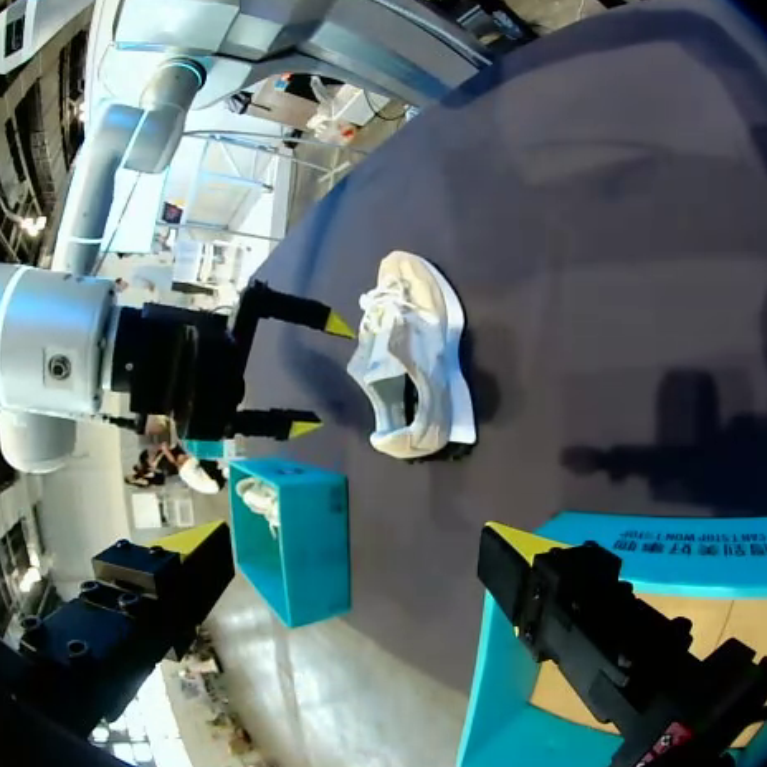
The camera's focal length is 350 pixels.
[request] If a pointer moved straight across the picture from right to left, would it pass the shoe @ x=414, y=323 before the shoebox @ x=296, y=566?
[reply] yes
[request] Scanning the picture right to left like Arabic text, which would you reach first, the shoe or the shoebox?
[reply] the shoe
[request] After a quarter turn clockwise of the image, which of the shoebox or the shoe lies closer to the left edge?
[reply] the shoebox
